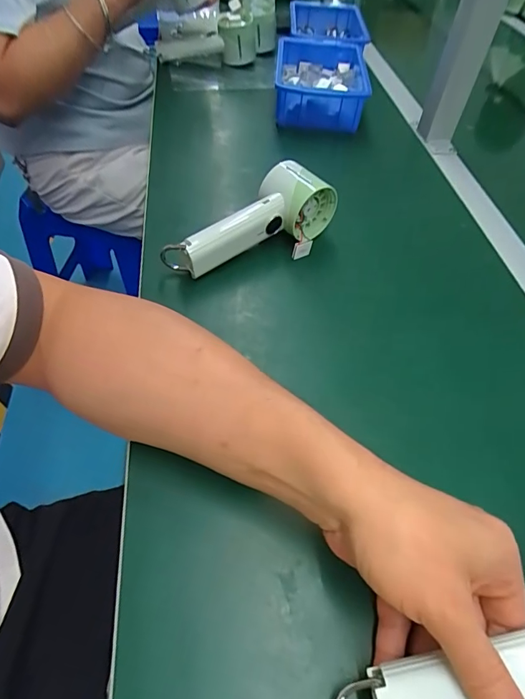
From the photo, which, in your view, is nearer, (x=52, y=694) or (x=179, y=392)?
(x=179, y=392)

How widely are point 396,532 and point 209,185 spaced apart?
1.642 ft

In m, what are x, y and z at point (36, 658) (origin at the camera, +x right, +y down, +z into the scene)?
(-0.198, 0.271, 0.370)

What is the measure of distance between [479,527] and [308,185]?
0.346 metres

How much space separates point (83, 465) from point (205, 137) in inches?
35.90

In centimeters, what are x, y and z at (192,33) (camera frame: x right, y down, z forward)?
(-13.3, -59.9, 80.3)

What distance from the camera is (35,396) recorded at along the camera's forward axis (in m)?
1.169

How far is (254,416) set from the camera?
25.4 cm

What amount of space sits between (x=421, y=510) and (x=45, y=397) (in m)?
1.184

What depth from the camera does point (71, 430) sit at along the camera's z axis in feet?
3.849

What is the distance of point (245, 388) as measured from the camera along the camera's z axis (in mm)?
265

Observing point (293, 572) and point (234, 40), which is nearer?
point (293, 572)

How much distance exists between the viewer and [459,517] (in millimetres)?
221

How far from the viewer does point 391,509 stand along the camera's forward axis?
21.4 centimetres

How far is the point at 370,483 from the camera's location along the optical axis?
0.735 ft

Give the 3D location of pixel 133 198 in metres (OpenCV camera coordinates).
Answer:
(-0.254, -0.297, 0.833)

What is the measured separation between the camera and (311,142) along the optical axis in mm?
661

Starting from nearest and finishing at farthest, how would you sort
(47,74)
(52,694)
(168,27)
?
(52,694)
(47,74)
(168,27)

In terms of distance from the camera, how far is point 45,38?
0.609 meters

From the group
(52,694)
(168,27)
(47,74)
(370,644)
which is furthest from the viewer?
(168,27)

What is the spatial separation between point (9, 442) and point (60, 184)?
2.309ft

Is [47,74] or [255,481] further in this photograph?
[47,74]

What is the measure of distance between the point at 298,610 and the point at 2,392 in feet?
3.919
